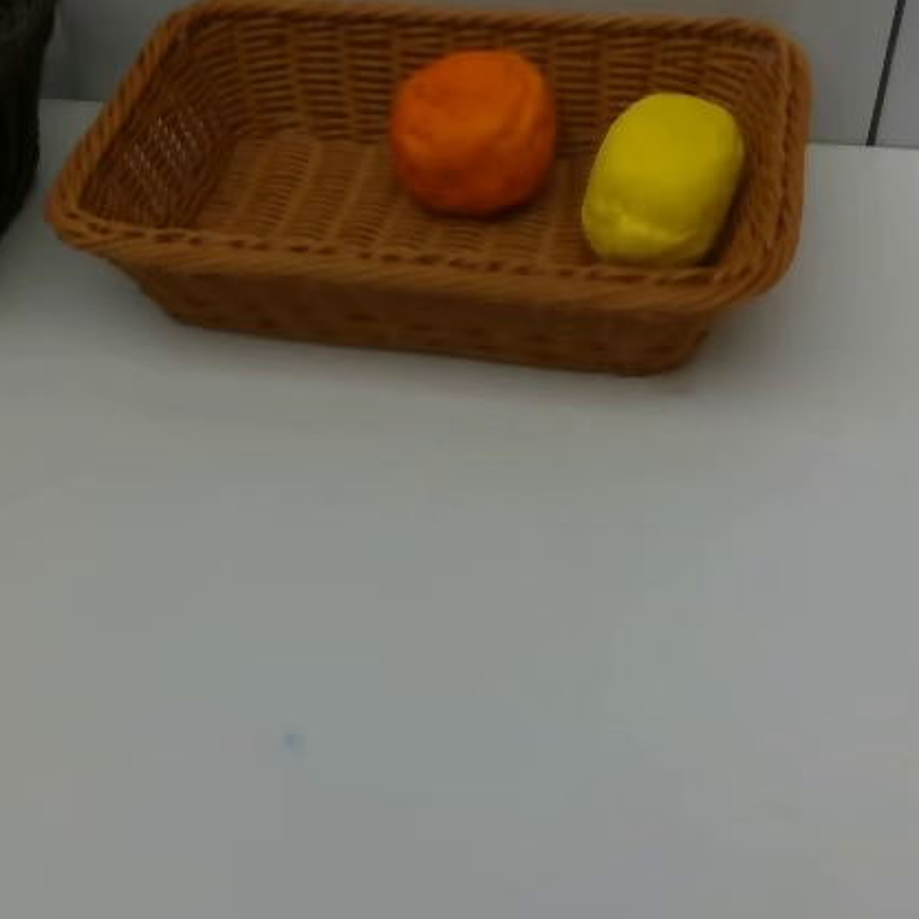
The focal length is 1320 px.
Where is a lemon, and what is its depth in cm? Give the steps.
Location: (666, 175)
Endpoints: (596, 160), (729, 204)
Size in the image = sqrt((729 - 596)^2 + (204 - 160)^2) = 140 px
Actual size ≈ 5.7 cm
Distance from the camera = focal length * actual size / size in the image = 1320 * 5.7 / 140 = 53.7 cm
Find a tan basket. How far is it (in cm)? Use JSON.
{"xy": [230, 179], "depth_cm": 64.6}
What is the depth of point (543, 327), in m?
0.523
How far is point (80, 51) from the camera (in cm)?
70.1
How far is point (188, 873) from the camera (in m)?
0.414
